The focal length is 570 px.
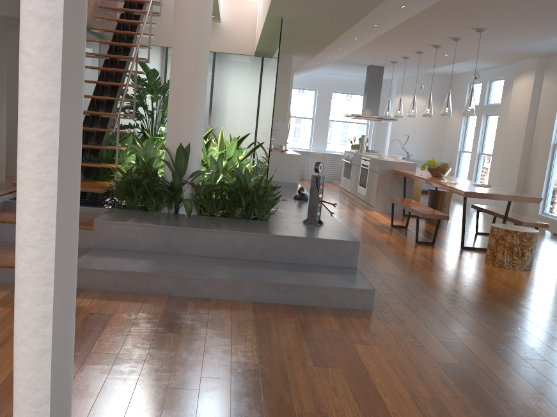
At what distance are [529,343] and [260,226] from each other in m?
2.20

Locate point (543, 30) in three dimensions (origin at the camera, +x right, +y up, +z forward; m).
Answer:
(2.93, 1.97, 6.41)

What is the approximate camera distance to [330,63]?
11.2m

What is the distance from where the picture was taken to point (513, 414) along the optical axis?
8.69ft

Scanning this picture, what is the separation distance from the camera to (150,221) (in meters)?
4.49

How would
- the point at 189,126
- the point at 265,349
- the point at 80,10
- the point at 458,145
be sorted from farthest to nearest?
the point at 458,145 → the point at 189,126 → the point at 265,349 → the point at 80,10

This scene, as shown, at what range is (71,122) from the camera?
103 centimetres

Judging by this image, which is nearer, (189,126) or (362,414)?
(362,414)

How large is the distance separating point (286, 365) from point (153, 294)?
4.31ft

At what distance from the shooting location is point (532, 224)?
6634 mm

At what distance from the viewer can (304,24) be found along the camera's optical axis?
5.90m

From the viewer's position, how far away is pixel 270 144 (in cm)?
576

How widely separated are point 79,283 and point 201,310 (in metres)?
0.88

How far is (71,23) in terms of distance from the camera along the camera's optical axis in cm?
101

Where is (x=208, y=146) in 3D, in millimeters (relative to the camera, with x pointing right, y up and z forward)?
(-740, 651, 5954)

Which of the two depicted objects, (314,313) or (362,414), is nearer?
(362,414)

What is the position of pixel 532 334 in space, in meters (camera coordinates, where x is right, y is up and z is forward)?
(1.70, -0.85, 3.82)

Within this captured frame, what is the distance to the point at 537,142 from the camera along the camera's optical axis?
9.44 m

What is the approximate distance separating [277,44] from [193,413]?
14.1 ft

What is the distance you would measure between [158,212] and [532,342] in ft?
10.1

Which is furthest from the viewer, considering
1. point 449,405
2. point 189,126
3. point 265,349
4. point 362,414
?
point 189,126

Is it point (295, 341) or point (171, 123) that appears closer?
point (295, 341)

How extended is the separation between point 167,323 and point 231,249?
3.97 ft
